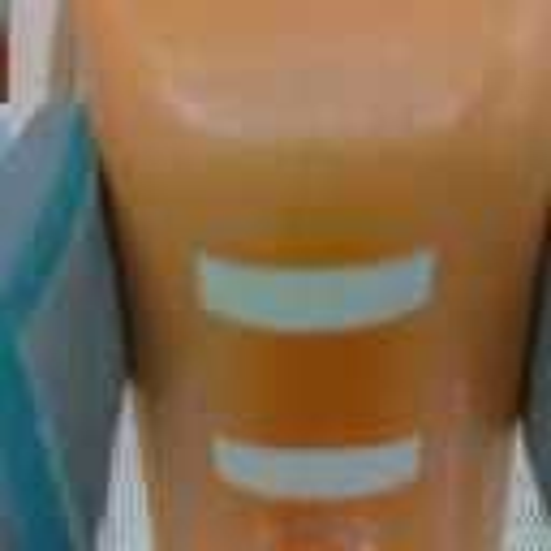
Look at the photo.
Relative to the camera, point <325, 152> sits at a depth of 5 centimeters.
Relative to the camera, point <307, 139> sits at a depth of 5 centimeters.
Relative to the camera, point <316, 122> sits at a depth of 5 centimeters.
